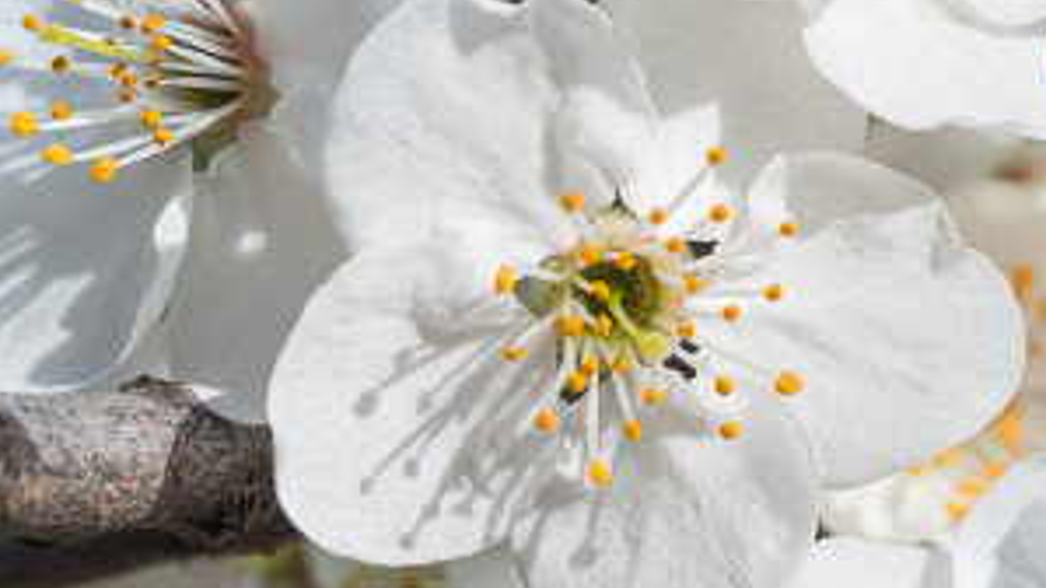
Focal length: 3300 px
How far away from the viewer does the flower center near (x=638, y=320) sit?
Around 111 millimeters.
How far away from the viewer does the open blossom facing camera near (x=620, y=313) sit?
Around 109 millimeters.
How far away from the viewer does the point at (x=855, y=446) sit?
Around 108 millimeters.
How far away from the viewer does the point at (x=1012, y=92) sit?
Around 111 millimeters.
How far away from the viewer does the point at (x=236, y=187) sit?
Around 112 millimeters.
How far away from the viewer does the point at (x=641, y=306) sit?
Around 111 millimeters.
